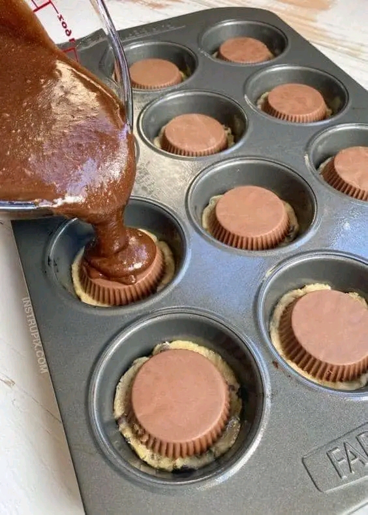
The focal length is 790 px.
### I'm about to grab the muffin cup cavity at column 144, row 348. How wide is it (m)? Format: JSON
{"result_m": 0.071}

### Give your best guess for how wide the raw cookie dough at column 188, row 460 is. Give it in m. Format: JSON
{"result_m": 0.050}

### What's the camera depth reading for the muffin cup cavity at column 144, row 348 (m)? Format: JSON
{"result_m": 0.336}

